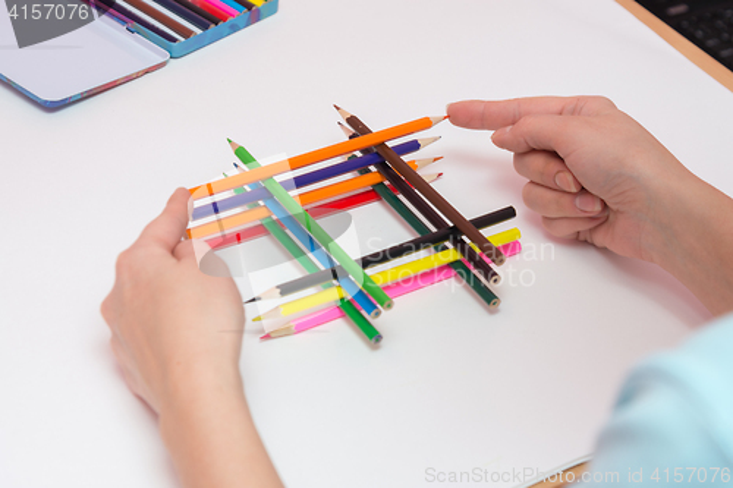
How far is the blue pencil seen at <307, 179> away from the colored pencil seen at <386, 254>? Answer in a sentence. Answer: The blue pencil seen at <307, 179> and the colored pencil seen at <386, 254> are 80 millimetres apart.
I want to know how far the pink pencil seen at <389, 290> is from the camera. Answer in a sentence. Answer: From the viewpoint of this photo, the pink pencil seen at <389, 290> is 552 millimetres away.
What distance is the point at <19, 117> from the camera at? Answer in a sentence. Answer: The point at <19, 117> appears at a camera distance of 665 millimetres.
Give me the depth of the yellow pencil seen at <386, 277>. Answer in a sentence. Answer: Relative to the camera, the yellow pencil seen at <386, 277> sits at a depth of 543 millimetres.
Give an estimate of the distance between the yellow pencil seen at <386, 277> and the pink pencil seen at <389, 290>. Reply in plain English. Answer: Straight-line distance, the yellow pencil seen at <386, 277> to the pink pencil seen at <389, 290>: 13 millimetres.
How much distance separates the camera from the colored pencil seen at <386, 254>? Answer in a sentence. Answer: The colored pencil seen at <386, 254> has a depth from the camera of 544 millimetres.
